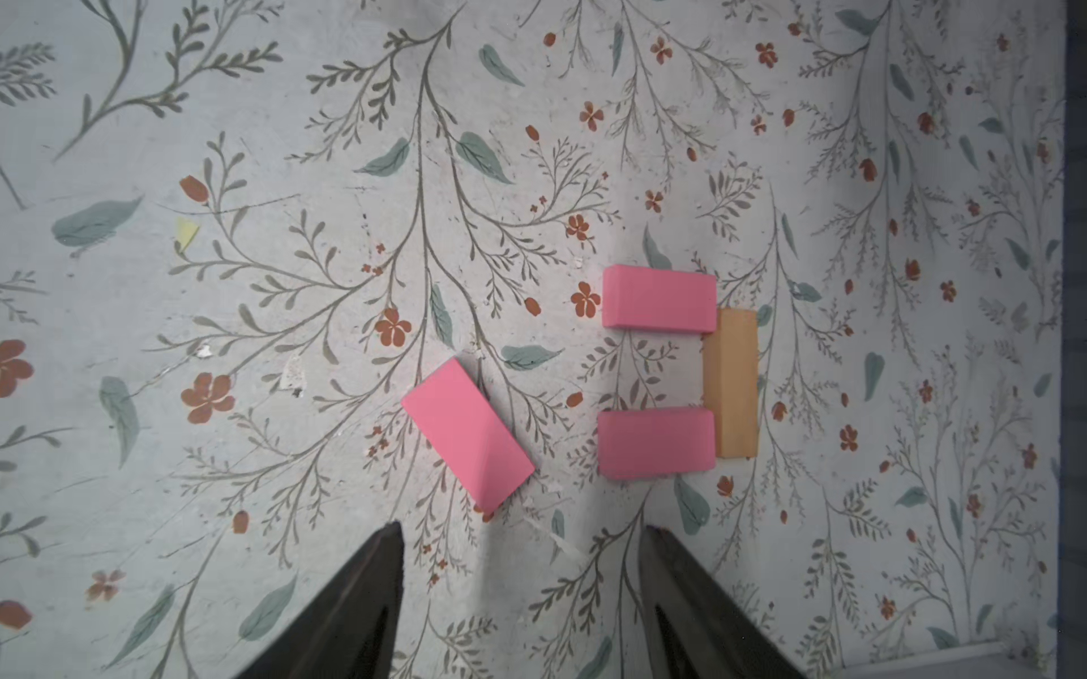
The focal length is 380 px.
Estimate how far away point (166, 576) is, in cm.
14.5
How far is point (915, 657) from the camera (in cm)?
25.4
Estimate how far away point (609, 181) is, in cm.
20.7
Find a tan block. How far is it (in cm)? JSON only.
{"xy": [729, 382], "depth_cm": 20.6}
